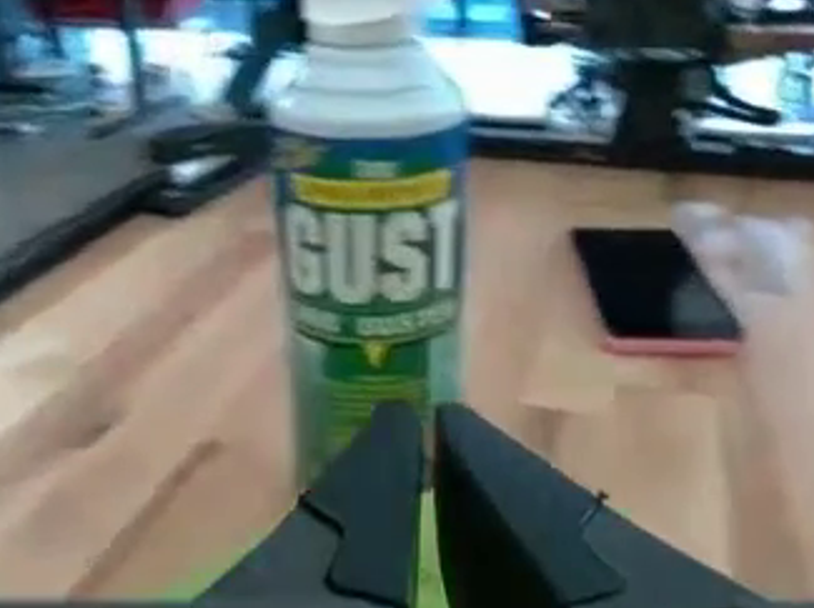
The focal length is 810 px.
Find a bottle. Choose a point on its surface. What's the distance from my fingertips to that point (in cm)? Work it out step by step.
Where the fingertips would meet: pixel (432, 447), depth ≈ 11.0 cm
Bottle: pixel (369, 113), depth ≈ 24.1 cm
Ahead = object depth − fingertip depth = 24.1 − 11.0 = 13.1 cm
Right of the fingertips ≈ -0.6 cm
Down from the fingertips ≈ -7.6 cm
Distance = √(ahead² + right² + down²) = √(13.1² + (-0.6)² + (-7.6)²) = 15.2 cm
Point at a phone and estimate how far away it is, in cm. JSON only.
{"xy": [669, 319], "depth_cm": 43.3}
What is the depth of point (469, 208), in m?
0.59
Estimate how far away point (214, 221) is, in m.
0.59
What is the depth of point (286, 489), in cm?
33.2
